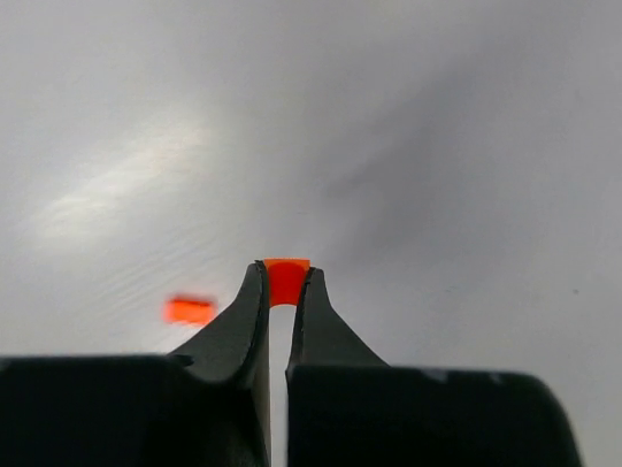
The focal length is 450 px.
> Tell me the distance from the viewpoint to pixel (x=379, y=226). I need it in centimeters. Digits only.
26.0
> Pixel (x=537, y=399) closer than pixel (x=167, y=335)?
Yes.
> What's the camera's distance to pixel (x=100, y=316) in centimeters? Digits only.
26.0
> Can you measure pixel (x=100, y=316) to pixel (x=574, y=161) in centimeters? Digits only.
29.0
